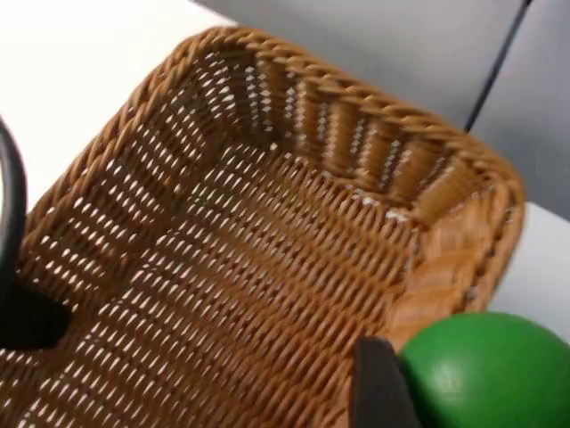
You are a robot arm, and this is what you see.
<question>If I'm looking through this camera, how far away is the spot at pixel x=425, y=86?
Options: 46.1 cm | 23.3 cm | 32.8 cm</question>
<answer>46.1 cm</answer>
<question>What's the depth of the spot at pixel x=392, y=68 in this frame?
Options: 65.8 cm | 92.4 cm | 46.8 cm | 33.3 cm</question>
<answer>46.8 cm</answer>
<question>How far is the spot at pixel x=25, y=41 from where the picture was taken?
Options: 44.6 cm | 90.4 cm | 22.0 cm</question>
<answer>44.6 cm</answer>
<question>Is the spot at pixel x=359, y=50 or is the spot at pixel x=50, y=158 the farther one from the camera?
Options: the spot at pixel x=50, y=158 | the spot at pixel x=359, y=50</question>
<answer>the spot at pixel x=359, y=50</answer>
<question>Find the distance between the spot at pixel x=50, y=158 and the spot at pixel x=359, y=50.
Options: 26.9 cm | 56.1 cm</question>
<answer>26.9 cm</answer>
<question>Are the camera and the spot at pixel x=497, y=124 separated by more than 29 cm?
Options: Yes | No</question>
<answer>Yes</answer>
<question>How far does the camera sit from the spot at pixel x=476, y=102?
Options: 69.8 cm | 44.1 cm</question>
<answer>44.1 cm</answer>
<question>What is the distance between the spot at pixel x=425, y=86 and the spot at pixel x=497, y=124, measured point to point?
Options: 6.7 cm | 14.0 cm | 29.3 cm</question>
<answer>6.7 cm</answer>
